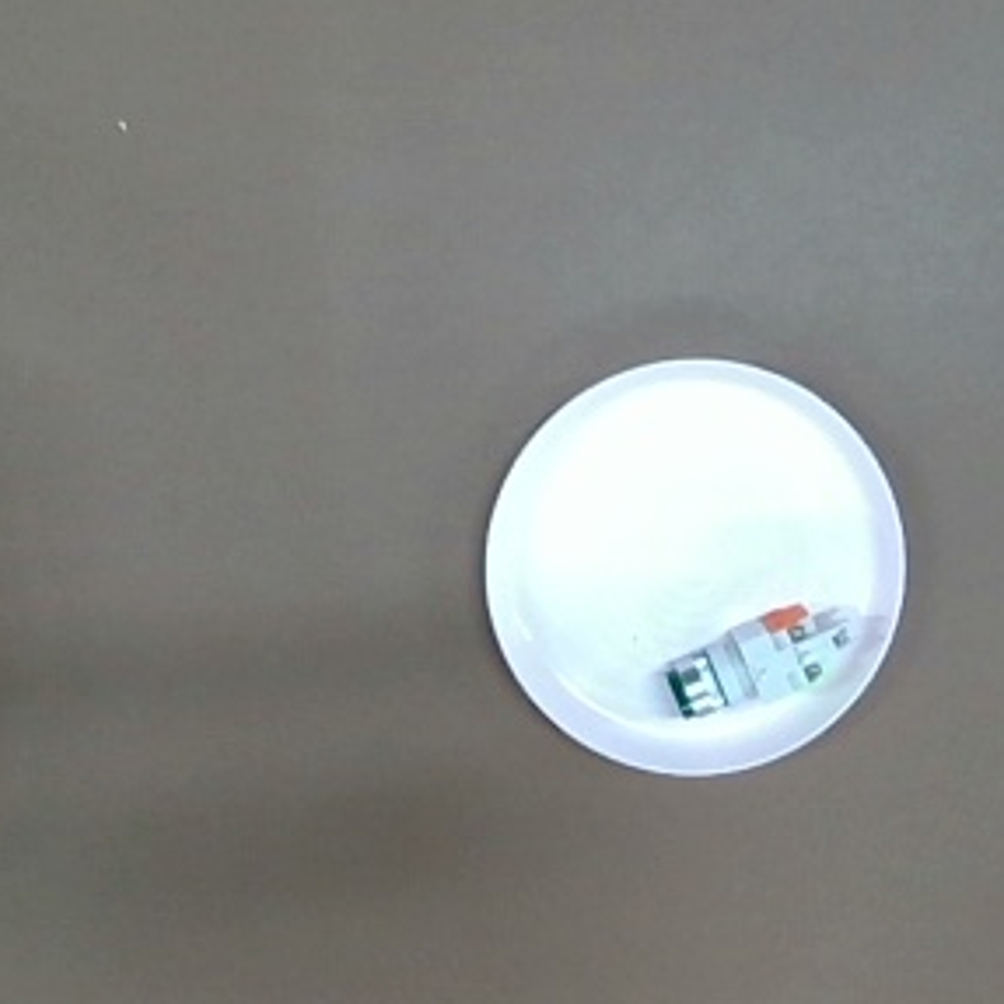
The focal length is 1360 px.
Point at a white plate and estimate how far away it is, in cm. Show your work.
Location: (694, 502)
Edge pixels: (488, 568), (904, 568)
Size in the image = 904 − 488 = 416 px
Physical size ≈ 18.5 cm
Depth = focal length × physical size / size in the image = 1360 × 18.5 / 416 = 60.5 cm
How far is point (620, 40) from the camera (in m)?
0.588
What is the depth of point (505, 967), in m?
0.638
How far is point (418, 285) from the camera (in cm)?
60.2
